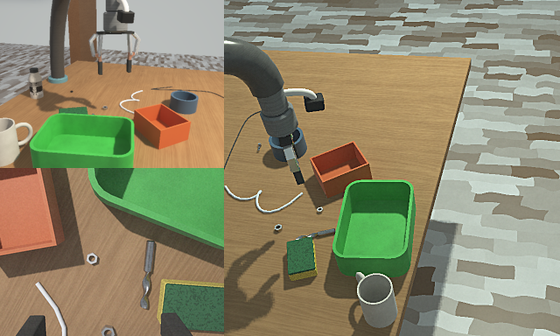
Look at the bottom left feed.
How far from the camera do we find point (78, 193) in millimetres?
287

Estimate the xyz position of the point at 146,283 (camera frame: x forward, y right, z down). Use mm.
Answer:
(300, 45, 41)

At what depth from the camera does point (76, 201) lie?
0.29m

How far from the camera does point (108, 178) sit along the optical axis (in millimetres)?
283

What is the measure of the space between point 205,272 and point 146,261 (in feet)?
0.27

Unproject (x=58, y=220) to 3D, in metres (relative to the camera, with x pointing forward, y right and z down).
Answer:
(0.278, -0.064, -0.038)

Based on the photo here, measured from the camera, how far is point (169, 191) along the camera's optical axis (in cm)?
28.9

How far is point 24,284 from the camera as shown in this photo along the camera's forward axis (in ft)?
0.99

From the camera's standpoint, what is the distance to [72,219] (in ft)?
0.96

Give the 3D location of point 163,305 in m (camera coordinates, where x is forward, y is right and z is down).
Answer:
(0.288, 0.064, 0.067)

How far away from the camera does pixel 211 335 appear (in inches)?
12.70

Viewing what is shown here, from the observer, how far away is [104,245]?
298mm

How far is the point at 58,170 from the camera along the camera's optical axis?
28.2 centimetres
